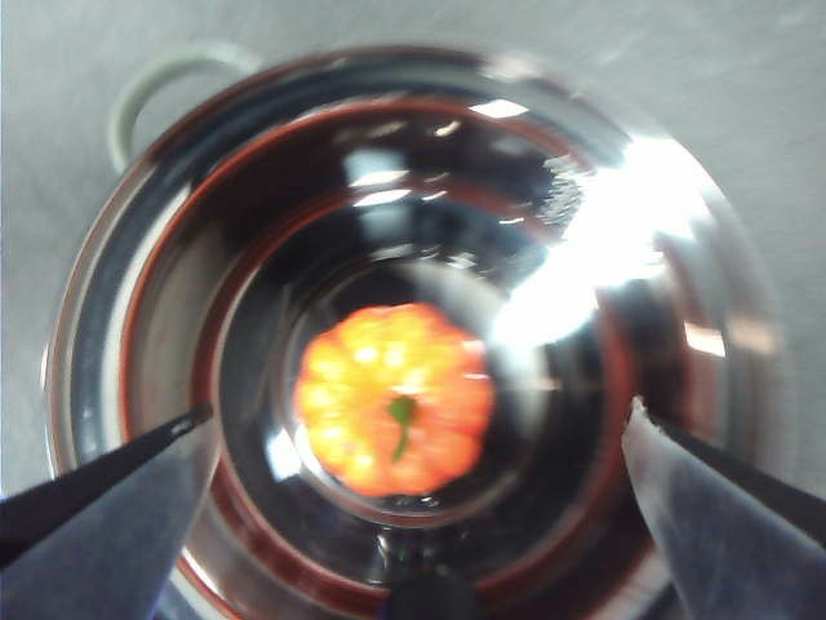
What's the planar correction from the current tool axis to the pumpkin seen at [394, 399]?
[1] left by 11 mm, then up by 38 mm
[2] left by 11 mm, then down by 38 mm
[2]

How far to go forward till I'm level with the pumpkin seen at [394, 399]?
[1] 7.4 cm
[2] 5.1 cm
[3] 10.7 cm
[1]

